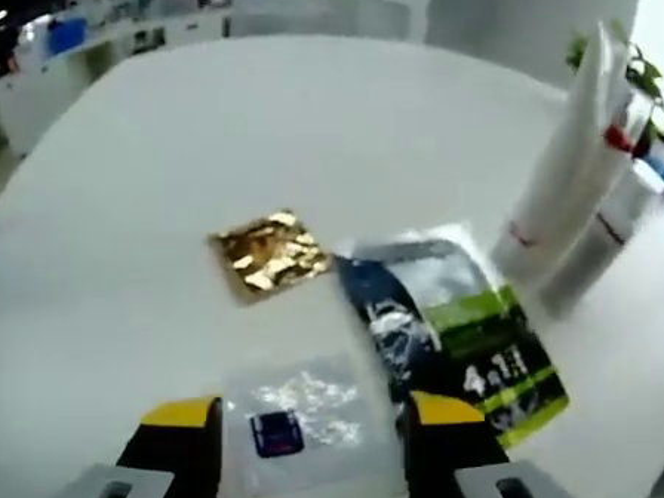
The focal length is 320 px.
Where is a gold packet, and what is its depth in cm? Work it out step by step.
Pixel: (269, 254)
Edges: (227, 271), (310, 236)
Apparent size = sqrt((310 - 227)^2 + (271 - 236)^2) = 90 px
Physical size ≈ 6.1 cm
Depth = focal length * physical size / apparent size = 320 * 6.1 / 90 = 21.7 cm
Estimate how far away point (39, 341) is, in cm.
15.0
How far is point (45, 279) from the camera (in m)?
0.18
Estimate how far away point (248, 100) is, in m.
0.38
